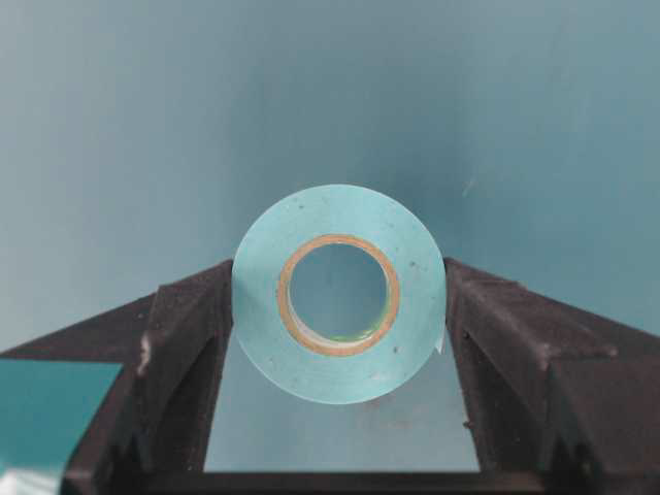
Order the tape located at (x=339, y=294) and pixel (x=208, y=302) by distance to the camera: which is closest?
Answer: pixel (x=208, y=302)
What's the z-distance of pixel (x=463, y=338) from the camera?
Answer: 13.6 cm
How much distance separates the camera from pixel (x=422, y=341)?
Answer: 16.1 cm
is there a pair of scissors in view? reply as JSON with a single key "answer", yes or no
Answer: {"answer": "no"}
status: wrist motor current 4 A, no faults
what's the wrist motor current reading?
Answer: The wrist motor current is 4 A.
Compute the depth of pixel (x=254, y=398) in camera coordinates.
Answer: 21.7 cm
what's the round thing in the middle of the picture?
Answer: It's a roll of pale blue-green tape.
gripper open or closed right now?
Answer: The gripper is open, with its two fingers apart.
